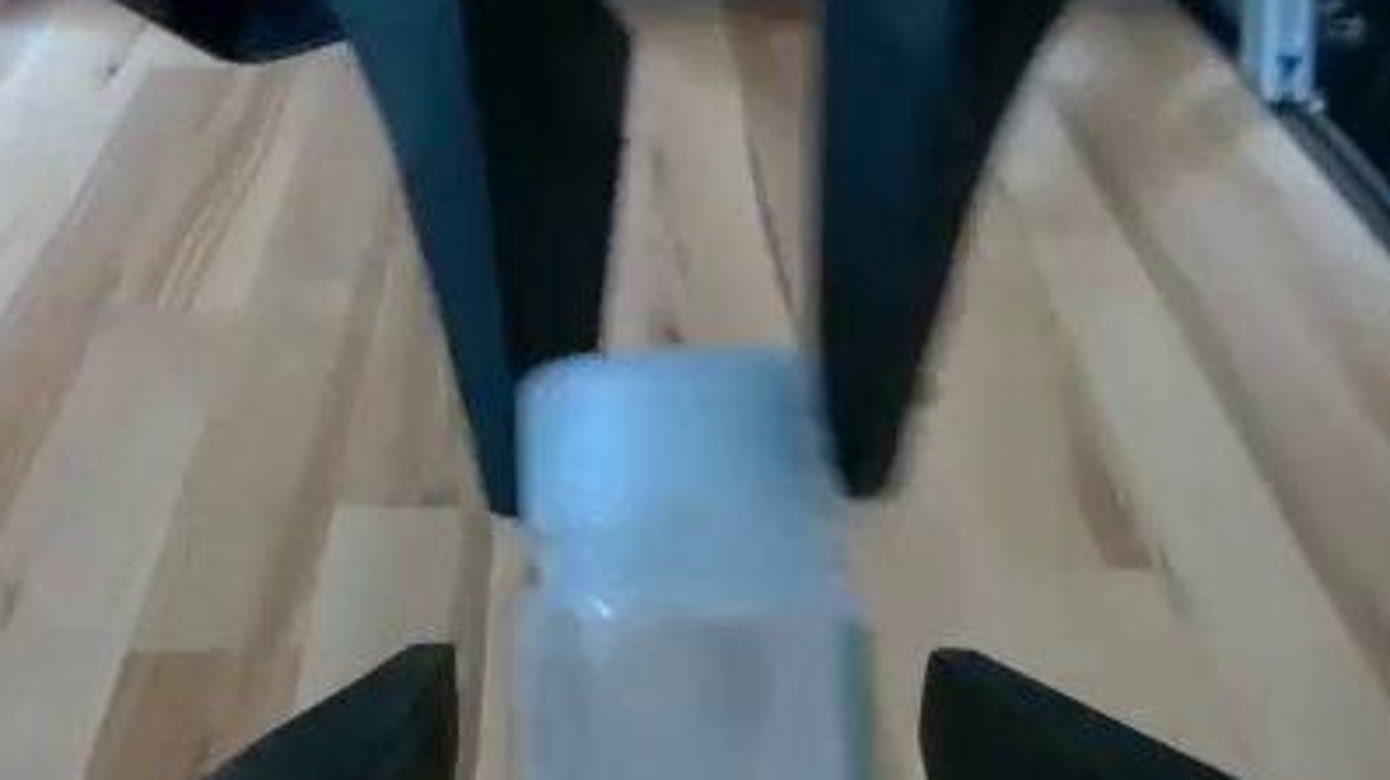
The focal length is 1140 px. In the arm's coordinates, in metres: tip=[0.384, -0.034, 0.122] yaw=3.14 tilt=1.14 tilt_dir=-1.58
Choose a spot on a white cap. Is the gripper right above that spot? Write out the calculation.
White cap: at (666, 431)
Spot straight below the gripper: (714, 703)
Gap right in the picture ≈ -0.005 m
Gap up in the picture ≈ 0.012 m
Picture right, in the arm's axes = (cos(yaw), sin(yaw)) = (cos(3.14), sin(3.14)) = (-1.000, 0.002)
Picture up, in the arm's axes = (-sin(yaw), cos(yaw)) = (-0.002, -1.000)
Move = gap right · picture right + gap up · picture up = -0.005 · (-1.000, 0.002) + 0.012 · (-0.002, -1.000) = (0.005, -0.012) m
New position = tip + move = (0.384, -0.034) + (0.005, -0.012) = (0.389, -0.046) m
Length of the move = √(0.005² + (-0.012)²) = 0.013 m
Lined up (within 0.02 m)? 0.013 < 0.02, so yes
